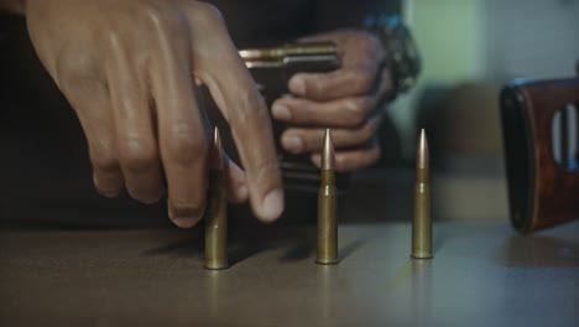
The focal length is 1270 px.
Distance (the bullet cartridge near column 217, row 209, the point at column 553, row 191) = 0.19 meters.
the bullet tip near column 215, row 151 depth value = 0.50 meters.
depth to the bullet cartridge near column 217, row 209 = 0.51 meters.
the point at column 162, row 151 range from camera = 0.48 meters.
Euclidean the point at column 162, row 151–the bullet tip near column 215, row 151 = 0.03 meters.
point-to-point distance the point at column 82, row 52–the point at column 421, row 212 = 0.16 meters.
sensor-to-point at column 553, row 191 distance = 0.62 meters.
